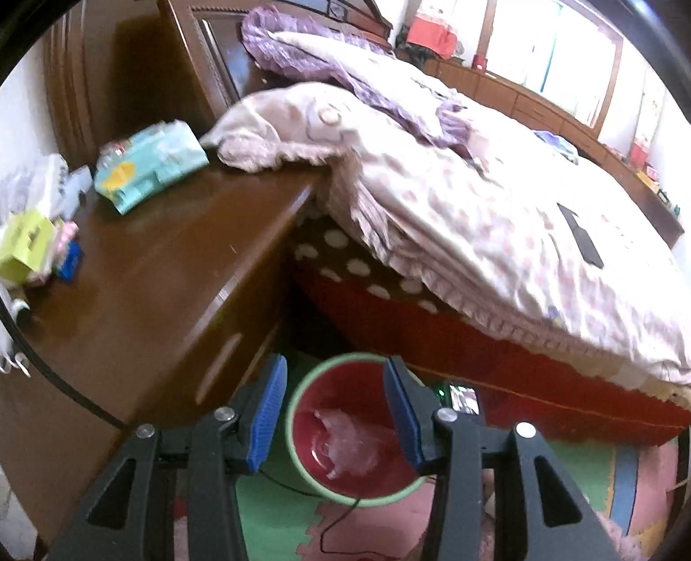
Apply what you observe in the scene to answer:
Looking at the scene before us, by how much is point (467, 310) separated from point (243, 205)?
30.7 cm

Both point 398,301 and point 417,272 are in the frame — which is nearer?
point 417,272

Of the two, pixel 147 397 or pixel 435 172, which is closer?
pixel 147 397

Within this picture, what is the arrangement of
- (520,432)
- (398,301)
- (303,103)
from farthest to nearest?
(398,301), (303,103), (520,432)

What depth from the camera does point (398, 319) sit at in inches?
17.34

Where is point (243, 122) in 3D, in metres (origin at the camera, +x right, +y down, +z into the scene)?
(-0.127, -0.204, 0.289)

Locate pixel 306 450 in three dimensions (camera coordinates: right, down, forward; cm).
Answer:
(-8.0, 36.4, 49.8)

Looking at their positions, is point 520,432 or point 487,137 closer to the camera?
point 520,432

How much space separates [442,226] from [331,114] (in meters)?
0.20

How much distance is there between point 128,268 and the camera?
16.7 cm

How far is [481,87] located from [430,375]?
2640 millimetres

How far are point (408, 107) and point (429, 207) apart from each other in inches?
9.87

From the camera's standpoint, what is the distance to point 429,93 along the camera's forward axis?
2.888 ft

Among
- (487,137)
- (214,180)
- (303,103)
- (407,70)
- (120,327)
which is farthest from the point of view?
(407,70)

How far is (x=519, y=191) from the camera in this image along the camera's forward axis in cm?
40.1

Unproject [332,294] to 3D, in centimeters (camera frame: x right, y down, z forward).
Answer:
(-2.2, 2.2, 44.5)

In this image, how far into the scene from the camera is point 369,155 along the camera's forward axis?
31.5cm

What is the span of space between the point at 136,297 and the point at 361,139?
30.0 cm

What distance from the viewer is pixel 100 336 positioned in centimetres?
12.6

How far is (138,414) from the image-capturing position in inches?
4.19

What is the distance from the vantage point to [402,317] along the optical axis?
43.5cm

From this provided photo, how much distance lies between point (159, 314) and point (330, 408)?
48.8 cm

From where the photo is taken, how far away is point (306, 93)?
31.2cm
